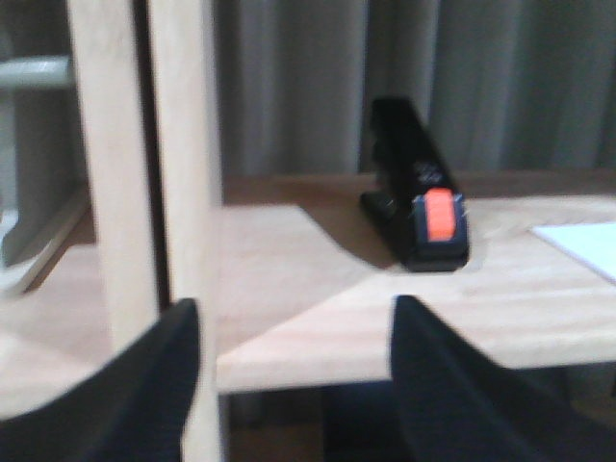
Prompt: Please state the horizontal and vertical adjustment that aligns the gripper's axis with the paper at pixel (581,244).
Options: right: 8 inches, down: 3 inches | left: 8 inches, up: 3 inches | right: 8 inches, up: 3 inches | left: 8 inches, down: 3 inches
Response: right: 8 inches, down: 3 inches

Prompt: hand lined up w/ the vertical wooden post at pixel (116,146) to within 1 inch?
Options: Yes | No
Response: No

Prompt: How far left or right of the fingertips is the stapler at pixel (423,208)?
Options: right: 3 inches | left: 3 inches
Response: right: 3 inches

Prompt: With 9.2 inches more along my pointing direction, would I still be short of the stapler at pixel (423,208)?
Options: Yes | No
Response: No

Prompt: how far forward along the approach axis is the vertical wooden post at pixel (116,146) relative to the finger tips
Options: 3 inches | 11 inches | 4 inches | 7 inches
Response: 3 inches

